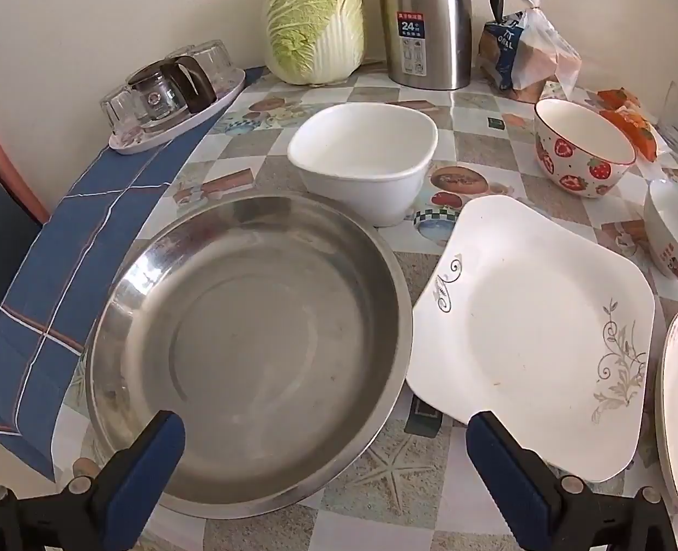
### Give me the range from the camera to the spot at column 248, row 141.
It's roughly 0.375 meters from the lens.

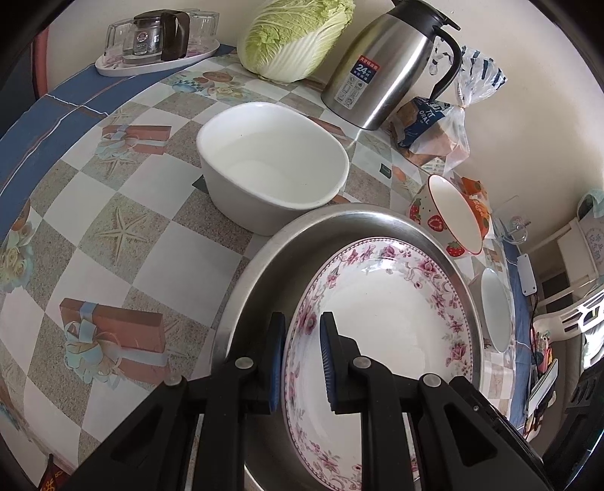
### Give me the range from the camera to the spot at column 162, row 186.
It's roughly 0.170 meters from the lens.

